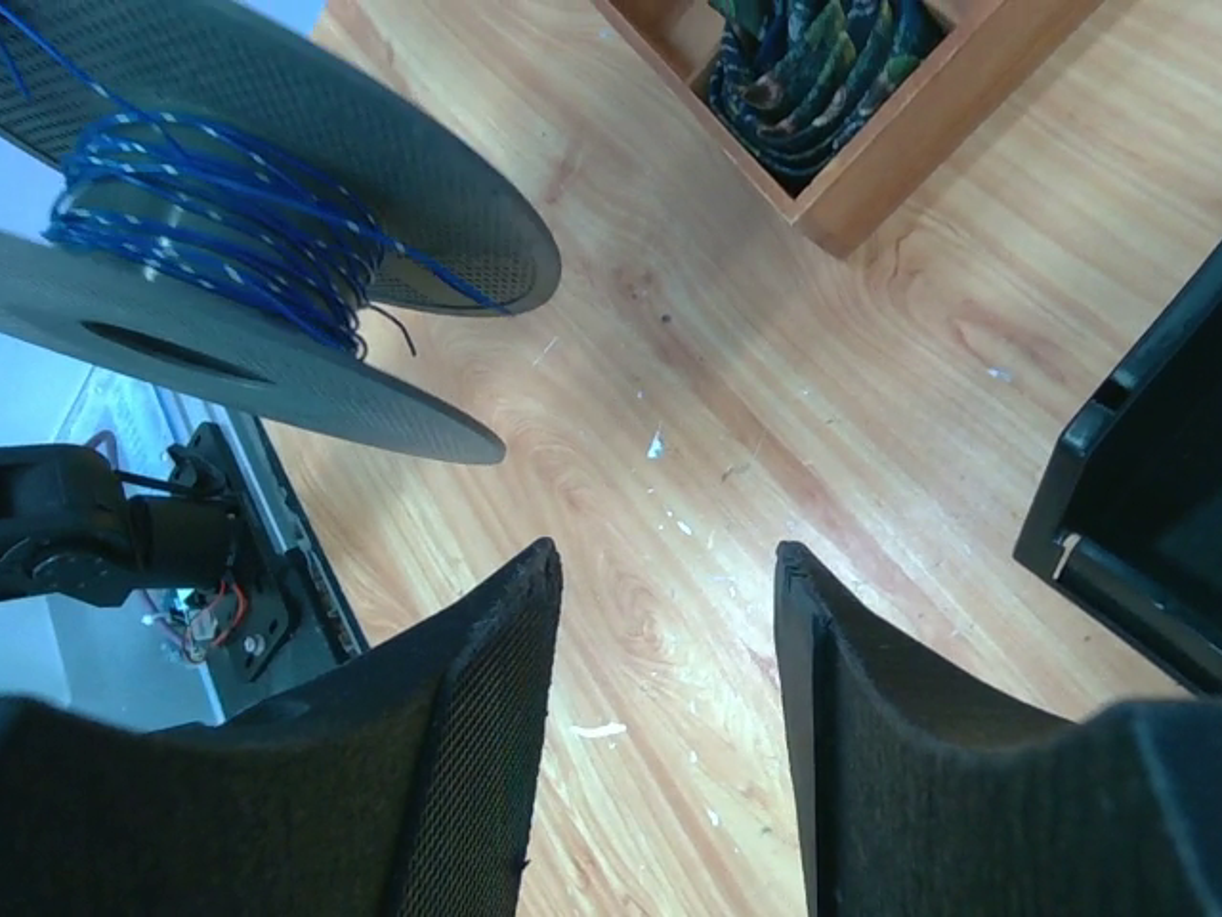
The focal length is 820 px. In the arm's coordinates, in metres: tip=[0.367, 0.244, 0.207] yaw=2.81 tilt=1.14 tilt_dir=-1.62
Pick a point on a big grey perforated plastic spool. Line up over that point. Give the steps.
Big grey perforated plastic spool: pixel (189, 56)
Where the gripper would land: (952, 587)
Gap right in the picture ≈ -0.106 m
Gap up in the picture ≈ 0.119 m
Picture right, in the arm's axes = (cos(yaw), sin(yaw)) = (cos(2.81), sin(2.81)) = (-0.946, 0.326)
Picture up, in the arm's axes = (-sin(yaw), cos(yaw)) = (-0.326, -0.946)
Move = gap right × picture right + gap up × picture up = -0.106 × (-0.946, 0.326) + 0.119 × (-0.326, -0.946) = (0.061, -0.147) m
Goal = tip + move = (0.367, 0.244) + (0.061, -0.147) = (0.428, 0.097) m
Distance to move = √(0.061² + (-0.147)²) = 0.159 m
Lined up already (within 0.02 m)? 0.159 ≥ 0.02, so no
